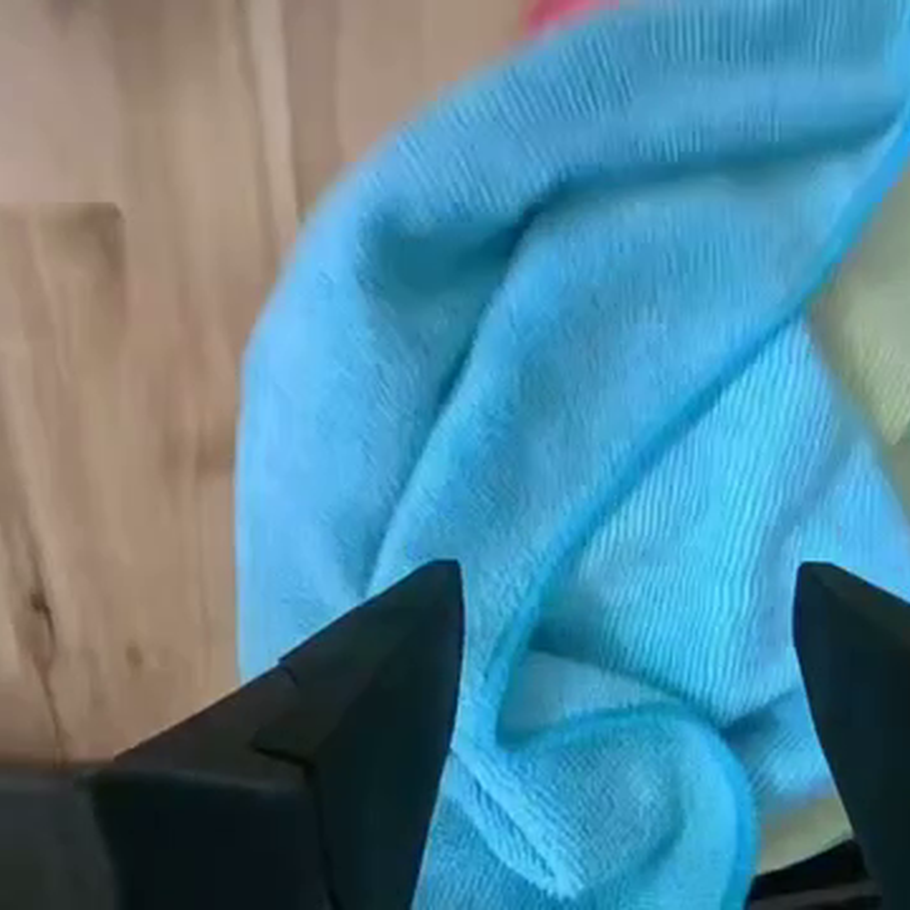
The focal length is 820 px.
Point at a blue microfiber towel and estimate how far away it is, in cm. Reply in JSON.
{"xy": [549, 413], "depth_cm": 17.3}
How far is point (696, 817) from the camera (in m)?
0.203
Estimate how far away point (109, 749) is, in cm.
24.5
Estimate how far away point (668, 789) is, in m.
0.201
